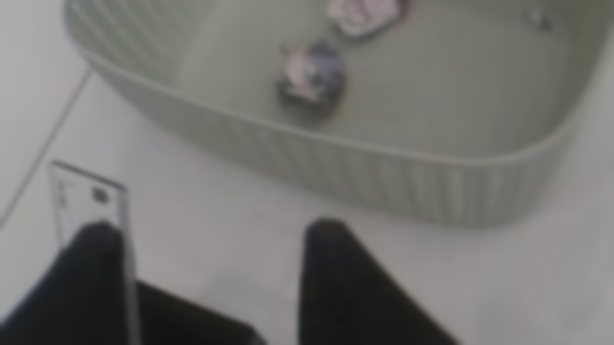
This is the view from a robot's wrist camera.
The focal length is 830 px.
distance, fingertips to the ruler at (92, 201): 5.1 in.
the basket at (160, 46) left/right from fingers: Left 0.8 in.
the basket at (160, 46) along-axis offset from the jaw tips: 11.3 in.
